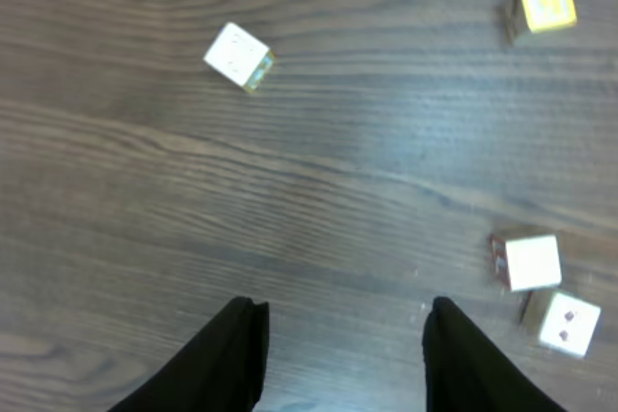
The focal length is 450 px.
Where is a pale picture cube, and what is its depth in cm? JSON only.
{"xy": [239, 56], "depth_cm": 27.5}
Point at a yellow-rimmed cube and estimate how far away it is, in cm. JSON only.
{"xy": [541, 11], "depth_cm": 26.9}
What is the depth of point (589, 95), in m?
0.30
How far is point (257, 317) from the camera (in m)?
0.09
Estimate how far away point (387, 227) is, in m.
0.30
